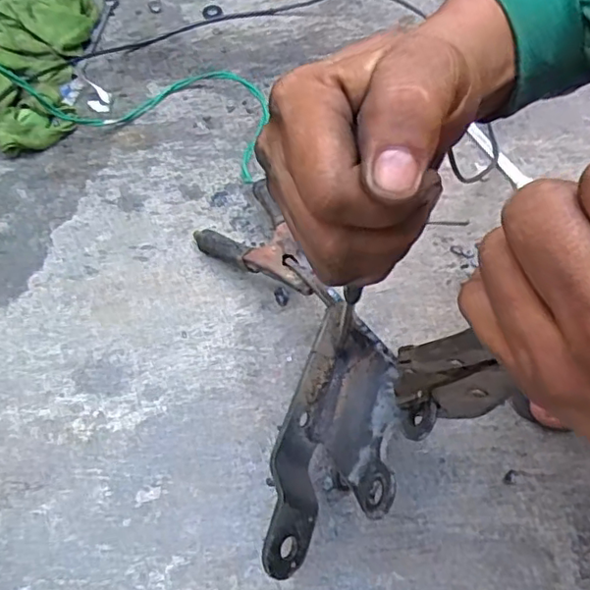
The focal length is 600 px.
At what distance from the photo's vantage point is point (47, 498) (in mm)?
479

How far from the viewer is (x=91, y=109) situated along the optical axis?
703mm

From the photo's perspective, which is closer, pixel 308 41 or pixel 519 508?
pixel 519 508

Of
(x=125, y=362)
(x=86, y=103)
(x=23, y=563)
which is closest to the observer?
(x=23, y=563)

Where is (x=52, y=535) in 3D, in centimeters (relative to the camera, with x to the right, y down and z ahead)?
(-18.8, 18.6, 46.6)

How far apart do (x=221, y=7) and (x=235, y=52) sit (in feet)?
0.324

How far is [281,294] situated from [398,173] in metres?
0.377

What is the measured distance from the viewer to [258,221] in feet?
1.984

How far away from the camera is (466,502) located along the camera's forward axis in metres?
0.469

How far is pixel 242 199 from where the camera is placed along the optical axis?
2.032ft

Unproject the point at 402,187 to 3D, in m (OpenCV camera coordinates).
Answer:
(0.033, -0.034, 0.187)

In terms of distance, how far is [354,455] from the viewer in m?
0.382

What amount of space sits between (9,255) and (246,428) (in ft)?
1.020

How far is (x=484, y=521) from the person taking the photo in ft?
1.516

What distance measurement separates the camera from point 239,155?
0.649 metres

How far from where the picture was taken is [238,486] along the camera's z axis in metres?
0.479

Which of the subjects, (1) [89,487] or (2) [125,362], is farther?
(2) [125,362]

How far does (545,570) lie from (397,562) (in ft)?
0.347

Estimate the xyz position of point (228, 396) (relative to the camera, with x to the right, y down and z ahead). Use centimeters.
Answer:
(-5.7, 8.6, 51.5)

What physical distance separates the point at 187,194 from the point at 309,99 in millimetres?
442

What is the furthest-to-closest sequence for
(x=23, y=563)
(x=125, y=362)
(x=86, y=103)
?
(x=86, y=103), (x=125, y=362), (x=23, y=563)

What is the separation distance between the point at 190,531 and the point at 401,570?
6.23 inches
